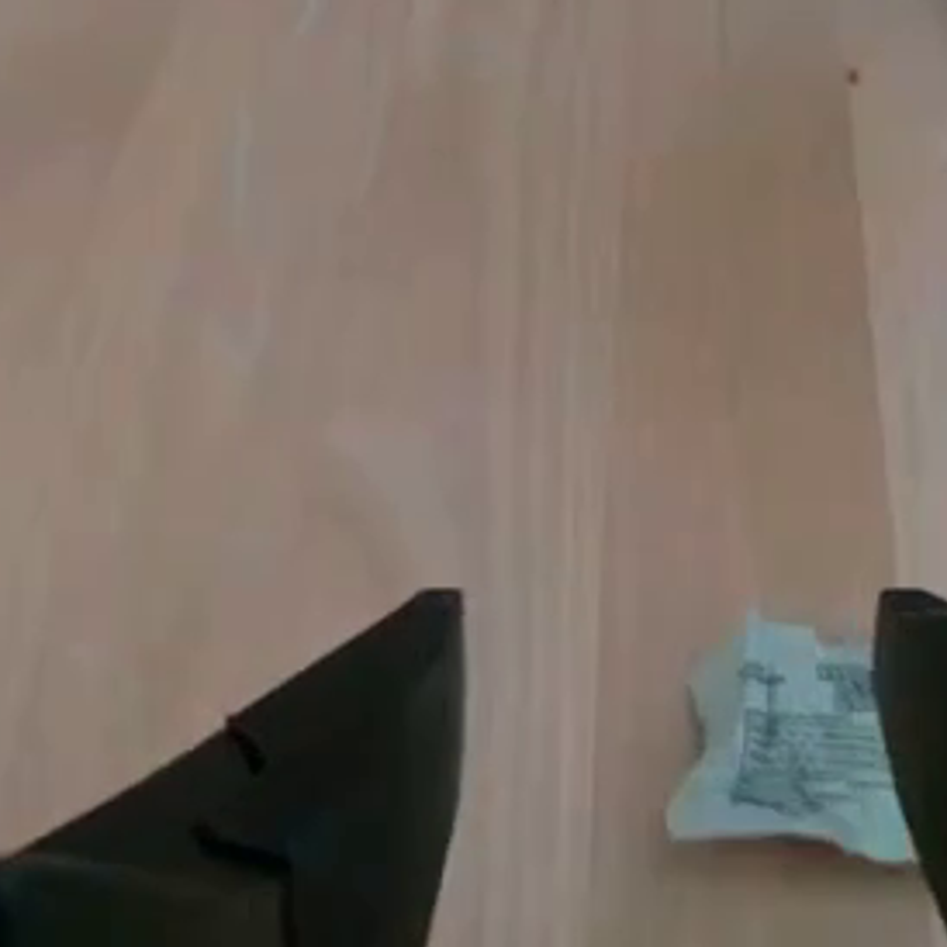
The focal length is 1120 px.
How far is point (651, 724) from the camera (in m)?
0.160
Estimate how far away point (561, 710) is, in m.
0.159
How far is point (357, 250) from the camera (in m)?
0.197
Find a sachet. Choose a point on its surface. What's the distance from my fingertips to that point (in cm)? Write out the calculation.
Where the fingertips would meet: pixel (671, 632), depth ≈ 10.9 cm
Sachet: pixel (807, 744), depth ≈ 15.2 cm
Ahead = object depth - fingertip depth = 15.2 - 10.9 = 4.3 cm
Right of the fingertips ≈ 2.3 cm
Down from the fingertips ≈ 2.3 cm
Straight-line distance = √(ahead² + right² + down²) = √(4.3² + 2.3² + 2.3²) = 5.4 cm
